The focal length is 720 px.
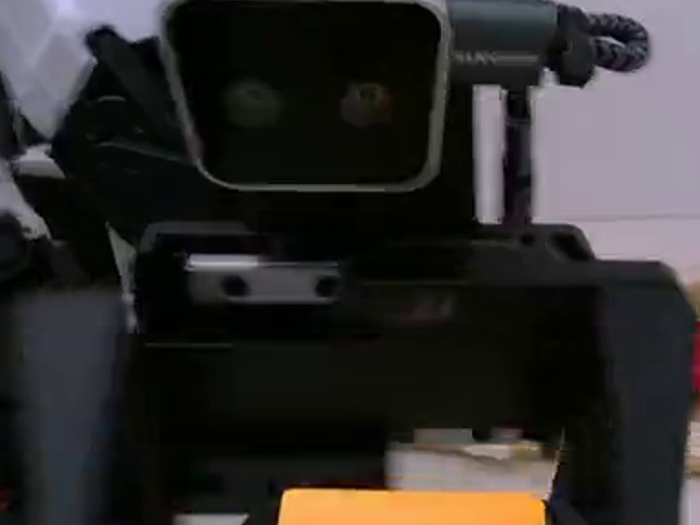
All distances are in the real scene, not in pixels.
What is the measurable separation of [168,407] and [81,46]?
13.4 centimetres

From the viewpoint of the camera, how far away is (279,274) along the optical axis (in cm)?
15.3

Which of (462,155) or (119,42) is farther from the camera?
(119,42)

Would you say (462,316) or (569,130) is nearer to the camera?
(462,316)

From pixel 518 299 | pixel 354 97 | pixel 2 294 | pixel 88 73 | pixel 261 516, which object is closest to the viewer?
pixel 261 516

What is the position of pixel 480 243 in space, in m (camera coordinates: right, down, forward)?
(0.028, -0.004, 0.153)

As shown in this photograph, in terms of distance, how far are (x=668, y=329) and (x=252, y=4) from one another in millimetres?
93

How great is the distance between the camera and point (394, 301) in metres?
0.144

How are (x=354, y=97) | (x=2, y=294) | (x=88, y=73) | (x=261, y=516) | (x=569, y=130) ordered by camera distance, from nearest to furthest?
(x=261, y=516) < (x=354, y=97) < (x=88, y=73) < (x=2, y=294) < (x=569, y=130)

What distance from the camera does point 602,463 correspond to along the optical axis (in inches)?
4.90

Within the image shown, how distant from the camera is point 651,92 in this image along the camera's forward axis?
2.376 ft

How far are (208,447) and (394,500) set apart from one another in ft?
0.288

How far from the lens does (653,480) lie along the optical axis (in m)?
0.114

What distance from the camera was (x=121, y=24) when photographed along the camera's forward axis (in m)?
0.249

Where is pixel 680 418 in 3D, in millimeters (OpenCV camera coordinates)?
(58, 27, 120)

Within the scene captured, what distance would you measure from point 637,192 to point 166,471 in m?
0.723

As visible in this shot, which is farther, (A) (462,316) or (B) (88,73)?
(B) (88,73)

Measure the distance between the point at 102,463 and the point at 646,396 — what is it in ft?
0.310

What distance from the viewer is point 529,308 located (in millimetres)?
143

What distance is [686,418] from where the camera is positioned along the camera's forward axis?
0.121 m

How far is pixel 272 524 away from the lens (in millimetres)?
85

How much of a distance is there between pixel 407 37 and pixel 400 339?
0.066 meters

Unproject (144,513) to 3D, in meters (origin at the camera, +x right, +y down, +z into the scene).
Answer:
(-0.040, 0.050, 0.143)
